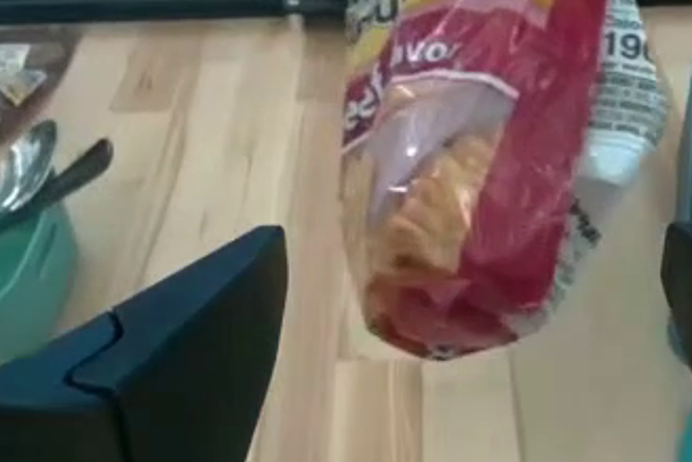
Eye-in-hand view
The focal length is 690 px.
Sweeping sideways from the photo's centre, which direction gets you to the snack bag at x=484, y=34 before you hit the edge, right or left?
right
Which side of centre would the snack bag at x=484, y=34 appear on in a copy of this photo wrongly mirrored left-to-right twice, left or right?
right
